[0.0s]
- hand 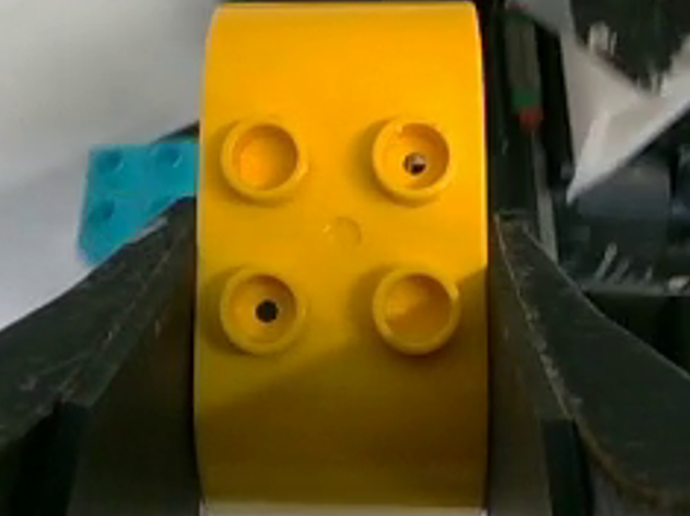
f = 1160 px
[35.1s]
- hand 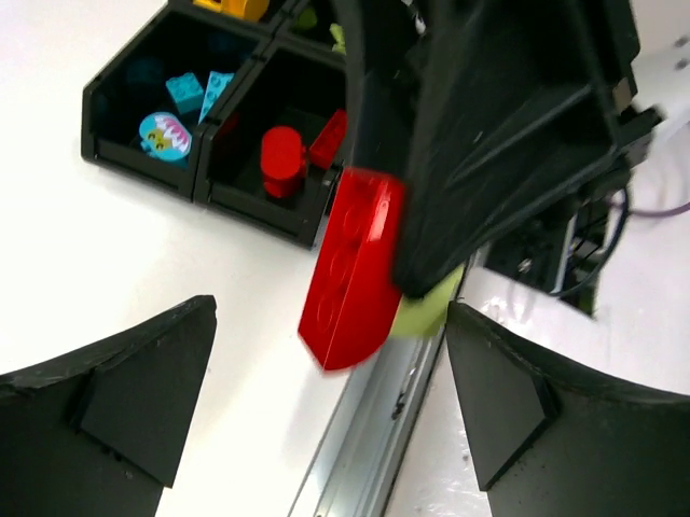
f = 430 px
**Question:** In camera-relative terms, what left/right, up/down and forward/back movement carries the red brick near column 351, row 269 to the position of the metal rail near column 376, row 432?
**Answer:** Right: 2.5 centimeters, then down: 14.1 centimeters, then forward: 22.5 centimeters.

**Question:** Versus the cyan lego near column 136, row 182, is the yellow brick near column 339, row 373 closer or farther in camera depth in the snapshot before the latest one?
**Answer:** Closer.

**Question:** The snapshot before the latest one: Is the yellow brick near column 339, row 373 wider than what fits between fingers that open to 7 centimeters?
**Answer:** No.

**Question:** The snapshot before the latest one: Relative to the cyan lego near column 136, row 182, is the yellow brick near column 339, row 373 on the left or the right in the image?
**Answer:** Right.

